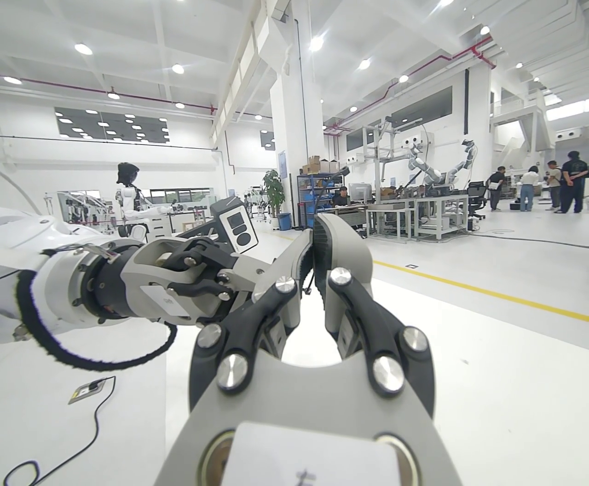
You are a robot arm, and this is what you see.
Between the hall @ x=461, y=270 and pixel x=161, y=43, what's closest to the camera?
(a) the hall @ x=461, y=270
(b) pixel x=161, y=43
(a) the hall @ x=461, y=270
How far from the camera would you say pixel x=154, y=391 is?
(a) 433 cm
(b) 111 cm
(c) 275 cm
(d) 175 cm
(b) 111 cm
In this picture, how far from the camera is pixel x=191, y=17?
(a) 221 cm
(b) 712 cm
(c) 397 cm
(c) 397 cm
How far is pixel x=154, y=391 to pixel x=299, y=211?
(a) 408 cm
(b) 190 cm
(a) 408 cm
What is the true 3D distance from pixel x=124, y=431 to the hall @ x=461, y=270?
(a) 153 cm
(b) 293 cm
(b) 293 cm
How far back is pixel x=99, y=400 relative to pixel x=124, y=431, as seen by the camera?
(a) 16 cm
(b) 23 cm
(a) 16 cm
How far is pixel x=413, y=154 from where the picture was taken?
(a) 354 cm
(b) 694 cm
(a) 354 cm
Measure pixel x=191, y=17 to pixel x=413, y=154, straight line.
(a) 168 cm
(b) 347 cm
(c) 241 cm
(d) 499 cm
(d) 499 cm
